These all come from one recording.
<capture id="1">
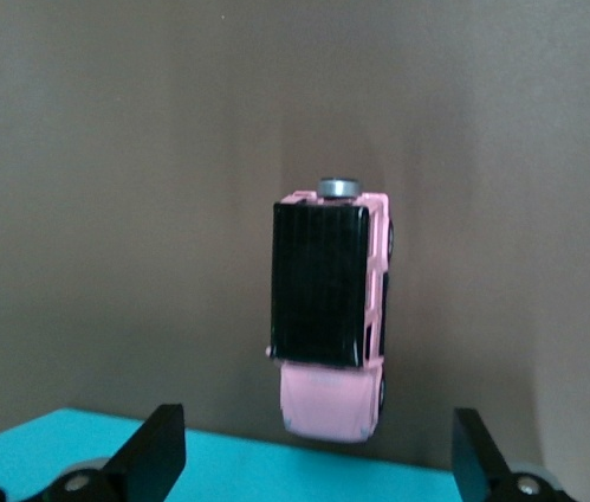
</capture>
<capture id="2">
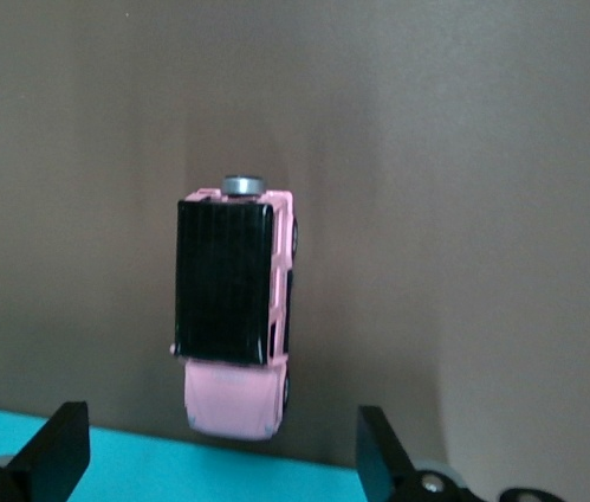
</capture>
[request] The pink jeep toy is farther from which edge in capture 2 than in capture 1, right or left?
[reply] Right.
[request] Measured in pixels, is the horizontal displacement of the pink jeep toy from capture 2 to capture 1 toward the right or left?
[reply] Right.
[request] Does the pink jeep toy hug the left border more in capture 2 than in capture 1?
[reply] Yes.
